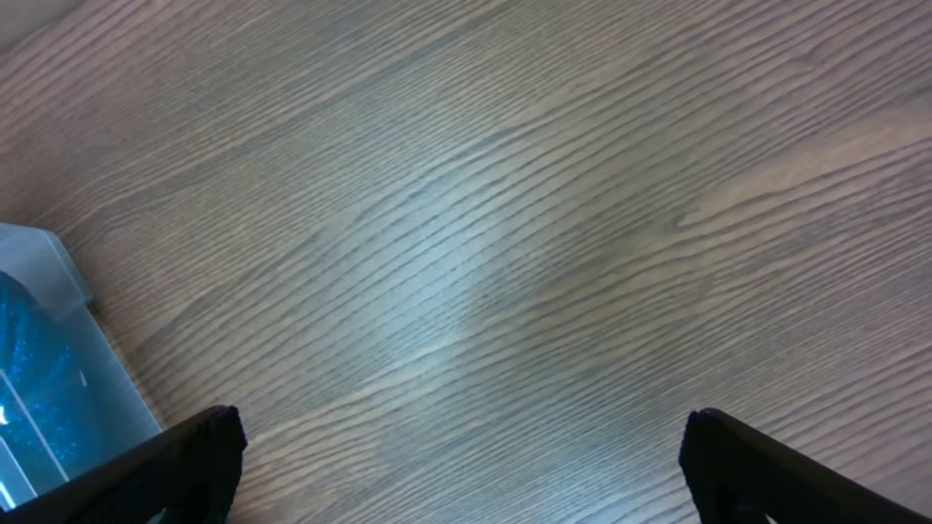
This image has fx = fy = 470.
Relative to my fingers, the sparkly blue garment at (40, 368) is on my left.
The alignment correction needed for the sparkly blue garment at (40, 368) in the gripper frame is 0.287 metres to the left and 0.128 metres down.
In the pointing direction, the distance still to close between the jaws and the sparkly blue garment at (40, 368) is 0.184 metres.
